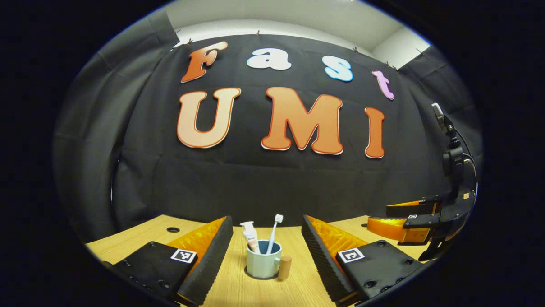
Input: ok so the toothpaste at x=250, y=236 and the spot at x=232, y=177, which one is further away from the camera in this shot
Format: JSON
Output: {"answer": "spot at x=232, y=177"}
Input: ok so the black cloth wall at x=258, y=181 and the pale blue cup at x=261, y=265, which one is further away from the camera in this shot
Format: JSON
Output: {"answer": "black cloth wall"}
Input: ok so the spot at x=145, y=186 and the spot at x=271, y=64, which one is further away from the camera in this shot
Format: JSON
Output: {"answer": "spot at x=271, y=64"}
